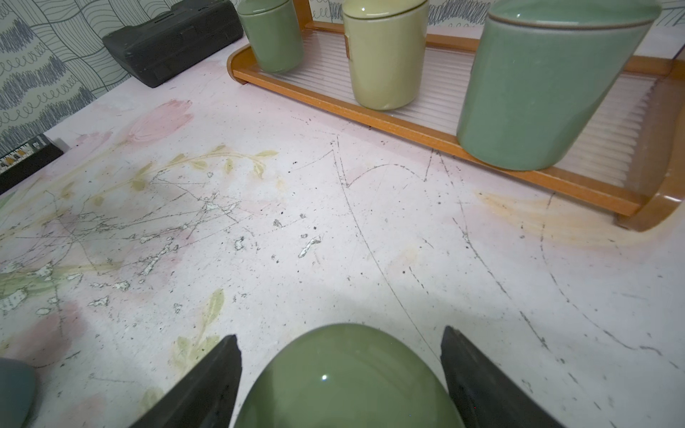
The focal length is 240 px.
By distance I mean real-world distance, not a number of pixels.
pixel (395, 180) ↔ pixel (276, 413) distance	19 centimetres
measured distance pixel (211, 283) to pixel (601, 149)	35 centimetres
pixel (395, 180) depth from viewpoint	23 centimetres
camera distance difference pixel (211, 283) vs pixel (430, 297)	4 centimetres
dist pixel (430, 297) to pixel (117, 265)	28 centimetres
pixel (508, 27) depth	14 centimetres
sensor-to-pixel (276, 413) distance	8 centimetres
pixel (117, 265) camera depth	23 centimetres
